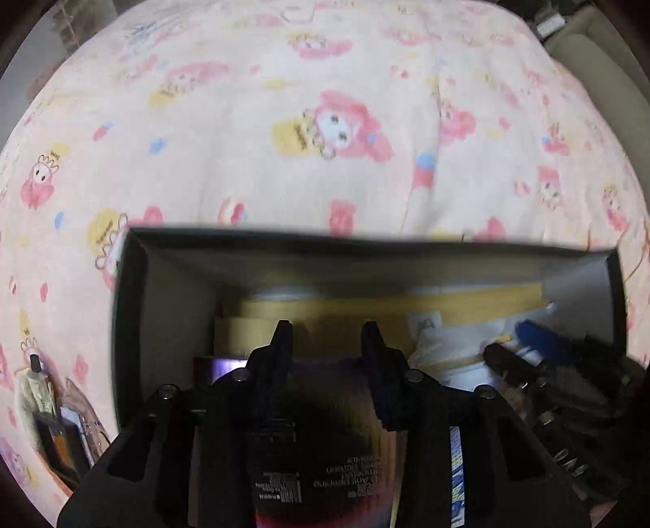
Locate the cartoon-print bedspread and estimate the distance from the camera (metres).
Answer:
(325, 122), 0.183 metres

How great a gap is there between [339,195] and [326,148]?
0.04 meters

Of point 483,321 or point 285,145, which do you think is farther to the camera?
point 285,145

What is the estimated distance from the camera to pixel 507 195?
0.602 ft

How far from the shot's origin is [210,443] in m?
0.04

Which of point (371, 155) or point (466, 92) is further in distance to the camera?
point (466, 92)

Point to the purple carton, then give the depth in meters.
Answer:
(325, 447), 0.095 meters

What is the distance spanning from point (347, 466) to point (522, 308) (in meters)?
0.16

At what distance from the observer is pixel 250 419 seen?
0.06 m

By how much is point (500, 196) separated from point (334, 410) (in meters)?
0.22

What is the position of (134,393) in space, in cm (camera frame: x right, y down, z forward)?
(-6.1, 4.1, 5.5)

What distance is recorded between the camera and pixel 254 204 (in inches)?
6.41

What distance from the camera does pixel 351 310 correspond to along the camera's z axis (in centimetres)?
13.5

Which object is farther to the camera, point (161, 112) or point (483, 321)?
point (161, 112)

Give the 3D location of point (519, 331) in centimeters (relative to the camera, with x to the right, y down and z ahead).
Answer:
(14.0, 4.7, 13.3)

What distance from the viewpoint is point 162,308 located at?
0.08 meters

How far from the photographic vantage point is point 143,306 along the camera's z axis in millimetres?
67

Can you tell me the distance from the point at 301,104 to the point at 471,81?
0.26 metres

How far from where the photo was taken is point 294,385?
104 millimetres
